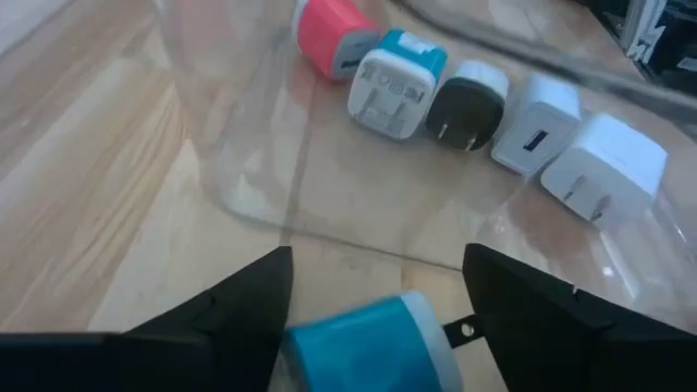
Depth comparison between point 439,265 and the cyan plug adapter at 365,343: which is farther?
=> Point 439,265
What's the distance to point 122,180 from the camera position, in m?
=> About 0.128 m
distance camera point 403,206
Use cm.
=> About 15.4 cm
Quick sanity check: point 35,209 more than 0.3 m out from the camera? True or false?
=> False
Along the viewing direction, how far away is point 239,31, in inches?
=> About 8.2 in
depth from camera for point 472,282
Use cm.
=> About 10.2 cm
